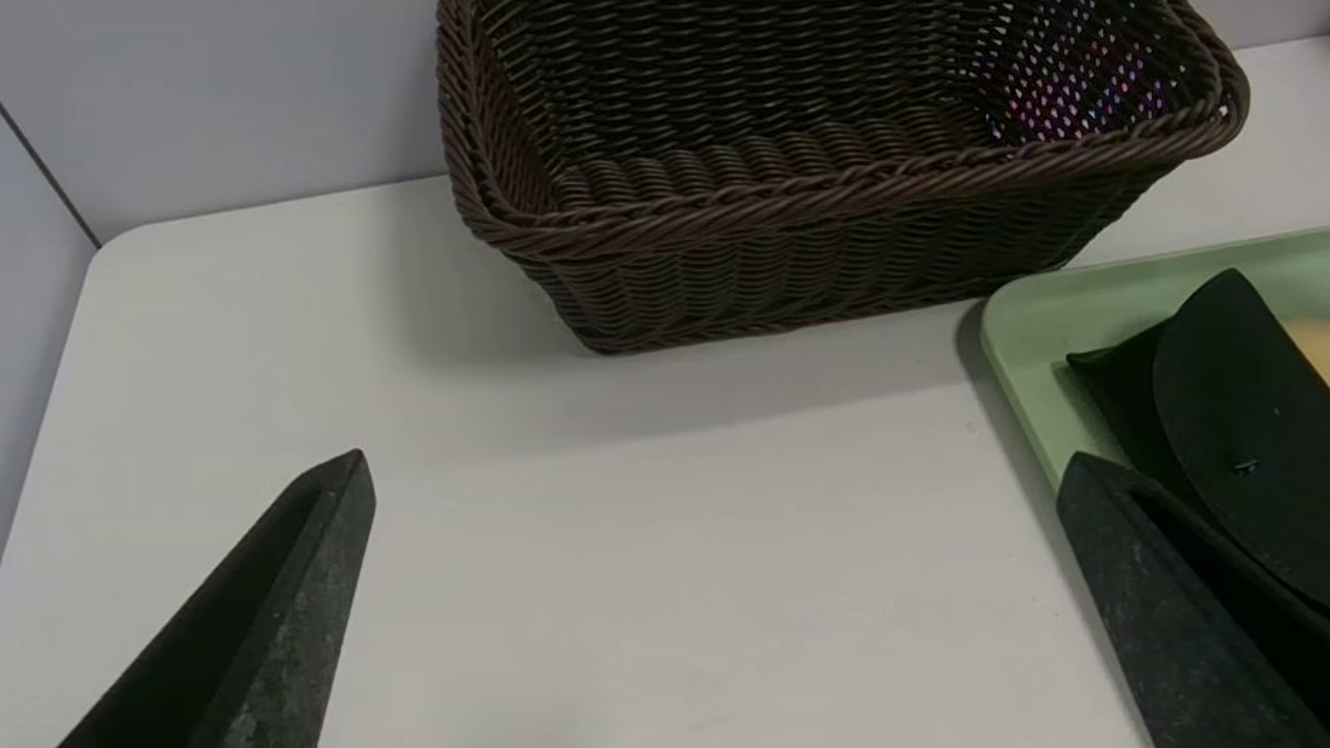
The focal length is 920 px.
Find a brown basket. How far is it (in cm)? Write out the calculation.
Location: (905, 191)
Endpoints: (450, 174), (1162, 174)
Size in the image = 1162 - 450 = 712 px
True size: about 25.9 cm
Distance from the camera = focal length * true size / size in the image = 920 * 25.9 / 712 = 33.5 cm
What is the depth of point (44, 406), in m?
0.450
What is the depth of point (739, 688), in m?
0.324
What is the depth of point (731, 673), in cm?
32.8
